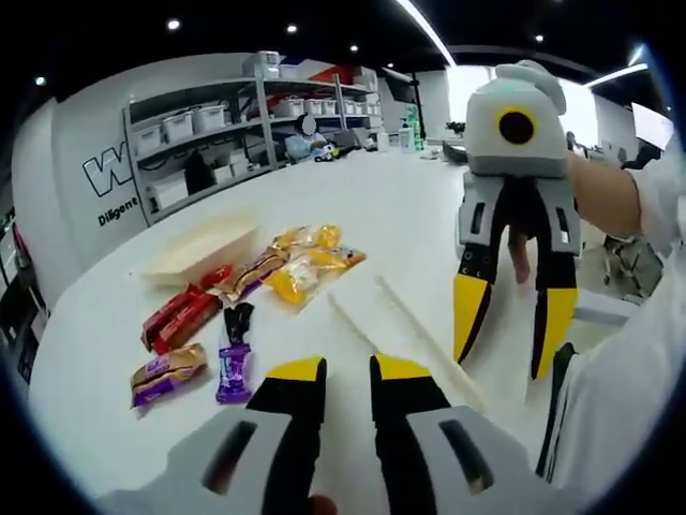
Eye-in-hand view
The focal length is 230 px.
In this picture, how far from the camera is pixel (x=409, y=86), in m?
1.584 m.
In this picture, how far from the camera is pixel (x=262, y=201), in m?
0.552 m.
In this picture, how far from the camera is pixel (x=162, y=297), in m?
0.217 m.
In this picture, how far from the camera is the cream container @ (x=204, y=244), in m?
0.333 m.
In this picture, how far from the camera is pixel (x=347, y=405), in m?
0.106 m.
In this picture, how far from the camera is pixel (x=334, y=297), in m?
0.188 m.
